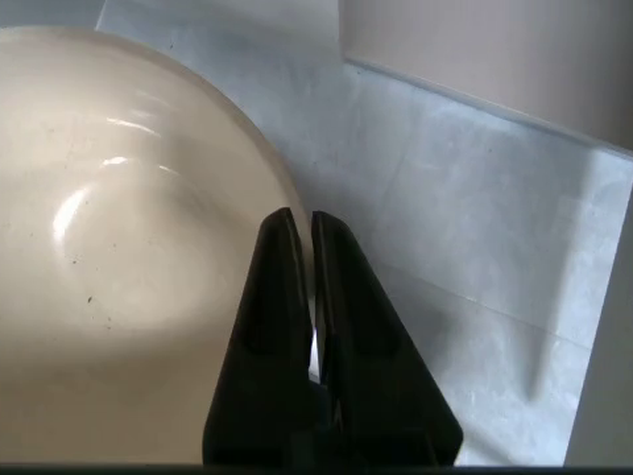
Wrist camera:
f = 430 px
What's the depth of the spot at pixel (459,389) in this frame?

678 millimeters from the camera.

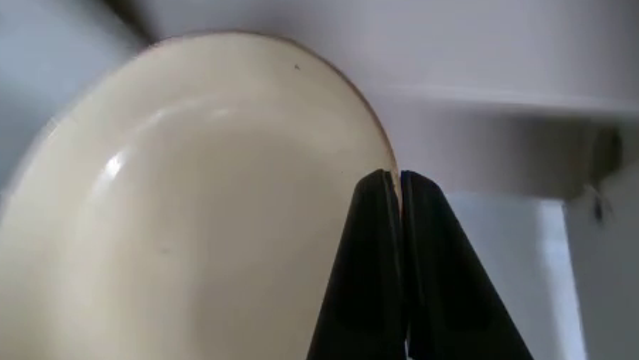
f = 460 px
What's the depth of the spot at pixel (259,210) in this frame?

157 millimeters from the camera.

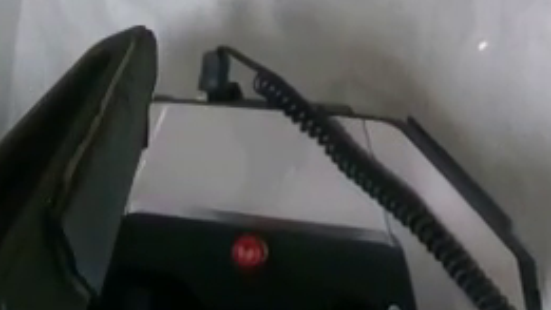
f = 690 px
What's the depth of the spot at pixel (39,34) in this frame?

961 millimeters from the camera.

